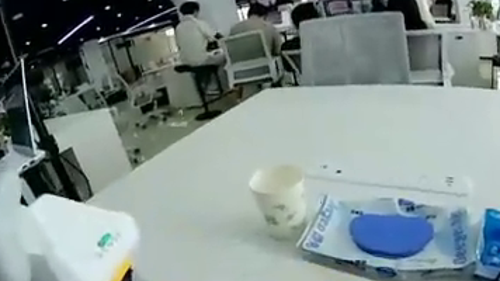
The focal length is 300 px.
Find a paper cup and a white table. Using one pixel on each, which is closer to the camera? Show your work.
Paper cup: at (280, 198), depth ~ 37.3 cm
White table: at (440, 124), depth ~ 54.4 cm
Compare the depths: 37.3 < 54.4
Closer: paper cup
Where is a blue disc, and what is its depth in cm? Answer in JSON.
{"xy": [391, 233], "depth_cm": 31.8}
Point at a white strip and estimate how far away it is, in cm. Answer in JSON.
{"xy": [391, 180], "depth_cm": 43.5}
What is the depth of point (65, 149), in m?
1.902
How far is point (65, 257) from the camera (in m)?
0.102
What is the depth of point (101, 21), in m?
5.356
